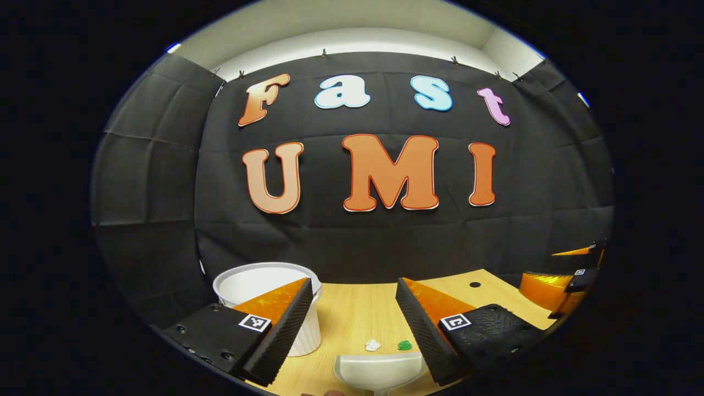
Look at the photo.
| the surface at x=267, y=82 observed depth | 61cm |
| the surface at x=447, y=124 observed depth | 52cm |
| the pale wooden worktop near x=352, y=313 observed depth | 41cm |
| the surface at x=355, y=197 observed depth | 55cm |
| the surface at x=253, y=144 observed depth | 59cm |
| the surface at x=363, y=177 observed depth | 55cm |
